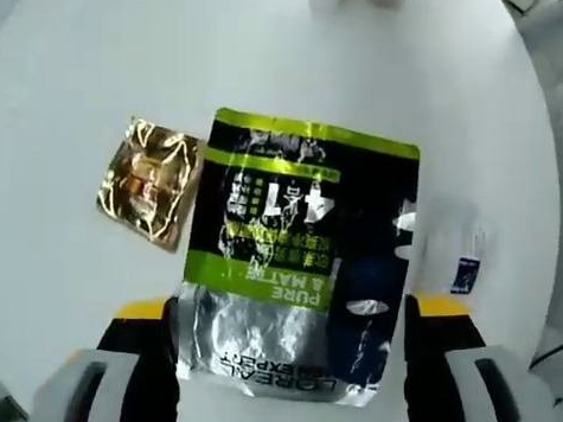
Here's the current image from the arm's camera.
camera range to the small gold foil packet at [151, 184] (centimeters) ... 12.7
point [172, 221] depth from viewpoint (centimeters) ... 12.6
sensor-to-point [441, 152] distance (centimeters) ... 12.8
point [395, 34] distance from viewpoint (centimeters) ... 13.5
